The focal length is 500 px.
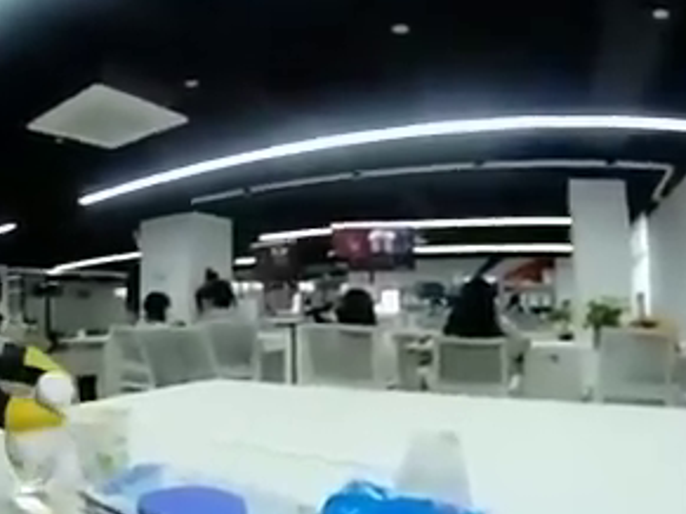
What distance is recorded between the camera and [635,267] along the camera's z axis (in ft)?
16.082

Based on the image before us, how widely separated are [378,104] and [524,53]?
5.042ft

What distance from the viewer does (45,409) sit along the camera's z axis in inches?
12.96

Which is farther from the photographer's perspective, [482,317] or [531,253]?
[531,253]

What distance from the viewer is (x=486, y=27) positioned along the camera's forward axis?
339.1 centimetres

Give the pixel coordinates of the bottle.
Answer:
(43,468)

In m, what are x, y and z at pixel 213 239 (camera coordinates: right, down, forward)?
(-1.378, -0.209, 5.271)

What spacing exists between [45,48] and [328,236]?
341.3 centimetres

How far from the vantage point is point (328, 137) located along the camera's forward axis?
480.8 centimetres

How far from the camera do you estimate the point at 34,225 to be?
4849 millimetres

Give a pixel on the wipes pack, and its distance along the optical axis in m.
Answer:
(194,510), 0.381 m

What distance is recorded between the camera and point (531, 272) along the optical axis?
5.406m

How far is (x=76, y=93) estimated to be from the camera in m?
3.523

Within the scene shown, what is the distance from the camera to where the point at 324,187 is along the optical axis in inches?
224.18

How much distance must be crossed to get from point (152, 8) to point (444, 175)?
143.60 inches

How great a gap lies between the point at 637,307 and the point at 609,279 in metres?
0.437

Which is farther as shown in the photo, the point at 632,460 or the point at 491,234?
the point at 491,234

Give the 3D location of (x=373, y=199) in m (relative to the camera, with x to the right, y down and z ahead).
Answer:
(0.359, -0.659, 5.672)

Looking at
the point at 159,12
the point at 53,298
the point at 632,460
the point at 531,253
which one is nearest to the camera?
the point at 632,460
